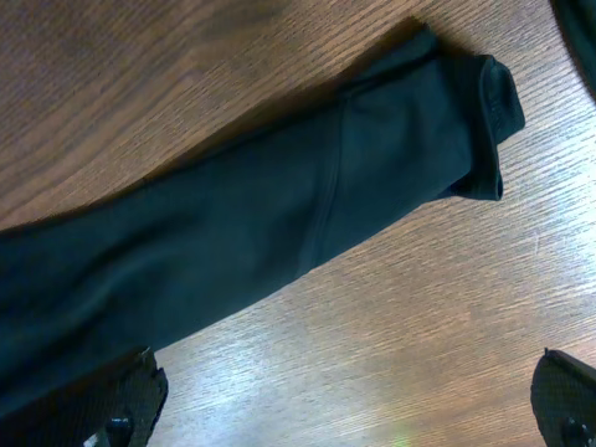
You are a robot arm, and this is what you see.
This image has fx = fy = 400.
> Looking down from my wrist, is the dark cloth @ (98, 283) off to my left?
yes
> Looking down the gripper's axis, how far ahead of the tips is the dark cloth @ (98, 283) in metres? Number only.
0.133
